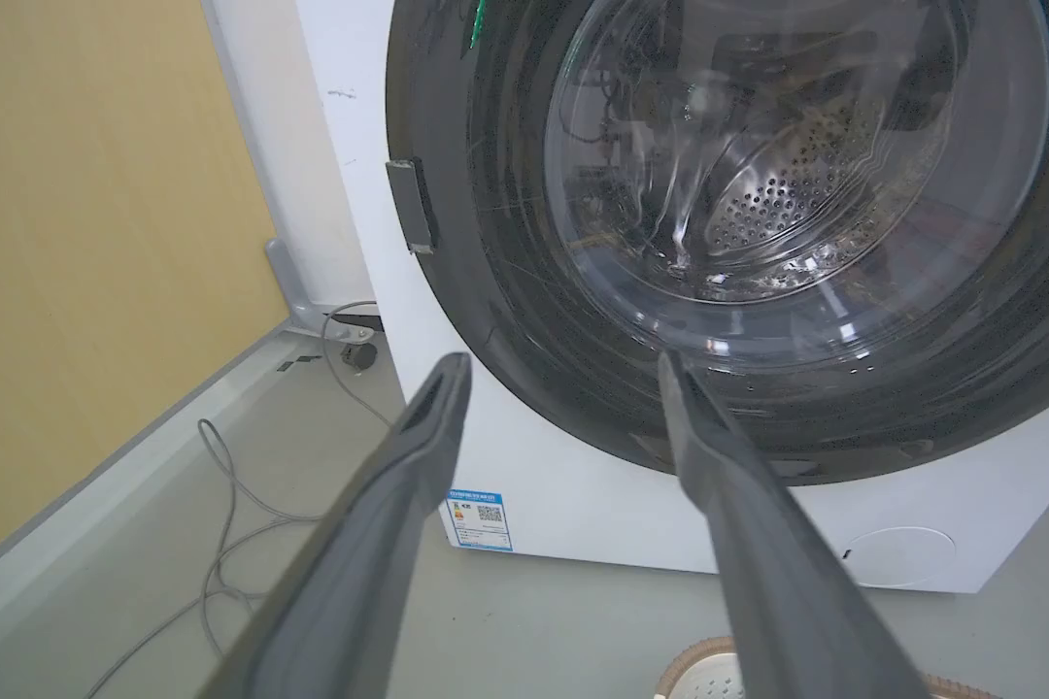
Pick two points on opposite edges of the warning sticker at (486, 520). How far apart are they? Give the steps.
Physical size ≈ 6.7 cm
Edge pixels: (450, 518), (506, 522)
Apparent size = √((506 − 450)² + (522 − 518)²) = 56 px
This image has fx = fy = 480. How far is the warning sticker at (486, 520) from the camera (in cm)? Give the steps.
Distance = focal length × physical size / apparent size = 480 × 6.7 / 56 = 57.4 cm
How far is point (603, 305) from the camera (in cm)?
38.1
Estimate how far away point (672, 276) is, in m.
0.387
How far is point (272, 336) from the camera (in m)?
0.976
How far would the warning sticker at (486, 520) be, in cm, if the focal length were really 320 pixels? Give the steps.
Distance = focal length × physical size / apparent size = 320 × 6.7 / 56 = 38.3 cm
